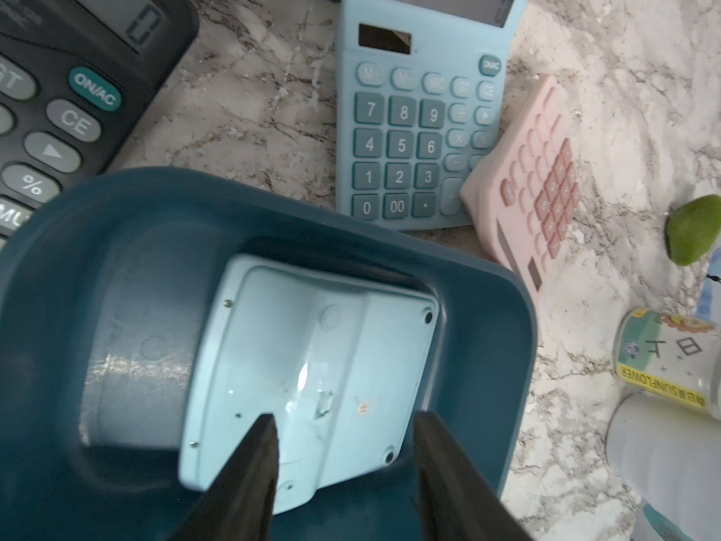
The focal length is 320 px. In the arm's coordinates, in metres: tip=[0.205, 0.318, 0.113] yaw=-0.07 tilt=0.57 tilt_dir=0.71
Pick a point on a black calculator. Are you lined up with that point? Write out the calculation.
Black calculator: at (28, 59)
Spot straight below the gripper: (287, 357)
Error right in the picture: about -0.091 m
Error up in the picture: about 0.111 m
Picture right, in the arm's axes = (cos(yaw), sin(yaw)) = (cos(-0.07), sin(-0.07)) = (0.998, -0.070)
Picture up, in the arm's axes = (-sin(yaw), cos(yaw)) = (0.070, 0.998)
Move = error right * picture right + error up * picture up = -0.091 * (0.998, -0.070) + 0.111 * (0.070, 0.998) = (-0.083, 0.117) m
Target = tip + move = (0.205, 0.318) + (-0.083, 0.117) = (0.122, 0.435) m
Length of the move = sqrt((-0.083)^2 + 0.117^2) = 0.143 m
Lined up (within 0.02 m)? 0.143 >= 0.02, so no
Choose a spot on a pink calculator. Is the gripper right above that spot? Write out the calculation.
Pink calculator: at (519, 193)
Spot straight below the gripper: (287, 357)
Error right in the picture: about 0.156 m
Error up in the picture: about 0.079 m
Picture right, in the arm's axes = (cos(yaw), sin(yaw)) = (cos(-0.07), sin(-0.07)) = (0.998, -0.070)
Picture up, in the arm's axes = (-sin(yaw), cos(yaw)) = (0.070, 0.998)
Move = error right * picture right + error up * picture up = 0.156 * (0.998, -0.070) + 0.079 * (0.070, 0.998) = (0.161, 0.068) m
Target = tip + move = (0.205, 0.318) + (0.161, 0.068) = (0.366, 0.386) m
Length of the move = sqrt(0.161^2 + 0.068^2) = 0.175 m
Lined up (within 0.02 m)? 0.175 >= 0.02, so no
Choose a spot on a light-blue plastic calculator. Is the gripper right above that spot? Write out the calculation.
Light-blue plastic calculator: at (427, 21)
Spot straight below the gripper: (287, 357)
Error right in the picture: about 0.082 m
Error up in the picture: about 0.164 m
Picture right, in the arm's axes = (cos(yaw), sin(yaw)) = (cos(-0.07), sin(-0.07)) = (0.998, -0.070)
Picture up, in the arm's axes = (-sin(yaw), cos(yaw)) = (0.070, 0.998)
Move = error right * picture right + error up * picture up = 0.082 * (0.998, -0.070) + 0.164 * (0.070, 0.998) = (0.093, 0.158) m
Target = tip + move = (0.205, 0.318) + (0.093, 0.158) = (0.298, 0.476) m
Length of the move = sqrt(0.093^2 + 0.158^2) = 0.183 m
Lined up (within 0.02 m)? 0.183 >= 0.02, so no
